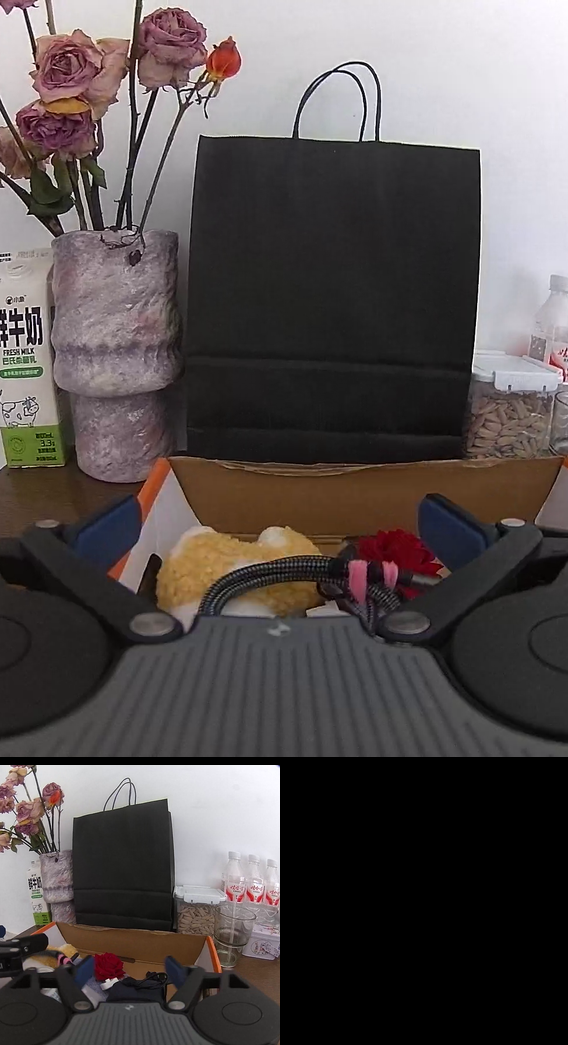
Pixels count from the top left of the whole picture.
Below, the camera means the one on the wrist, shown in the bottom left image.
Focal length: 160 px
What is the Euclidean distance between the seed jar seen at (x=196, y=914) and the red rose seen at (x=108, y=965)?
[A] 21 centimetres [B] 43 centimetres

[A]

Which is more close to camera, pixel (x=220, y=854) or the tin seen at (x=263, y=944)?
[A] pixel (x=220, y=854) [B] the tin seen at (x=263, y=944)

[B]

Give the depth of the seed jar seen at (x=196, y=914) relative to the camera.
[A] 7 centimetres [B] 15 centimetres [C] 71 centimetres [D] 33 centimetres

[D]

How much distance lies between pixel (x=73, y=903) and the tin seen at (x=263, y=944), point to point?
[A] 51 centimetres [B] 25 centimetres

[A]

